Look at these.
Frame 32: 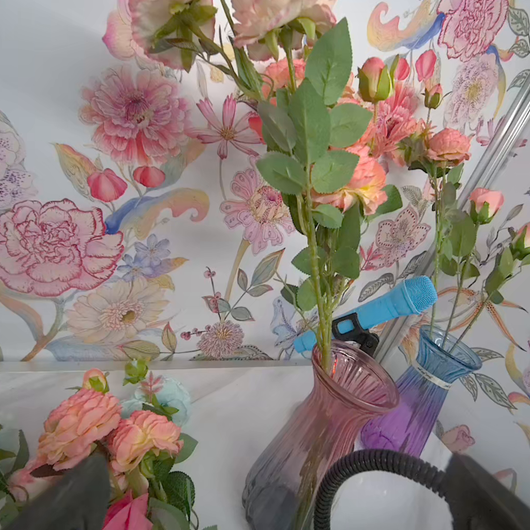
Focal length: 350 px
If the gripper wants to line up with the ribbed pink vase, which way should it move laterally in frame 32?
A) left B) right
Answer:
B)
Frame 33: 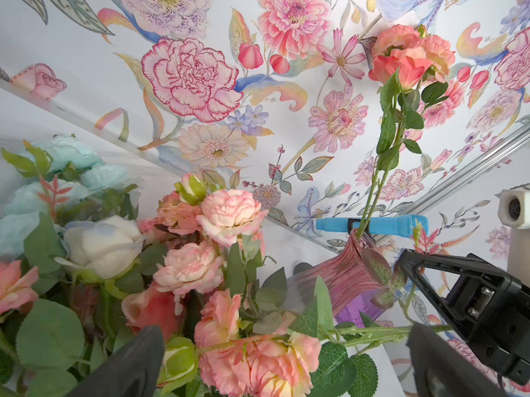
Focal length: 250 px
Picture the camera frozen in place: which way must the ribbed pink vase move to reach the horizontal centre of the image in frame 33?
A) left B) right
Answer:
A)
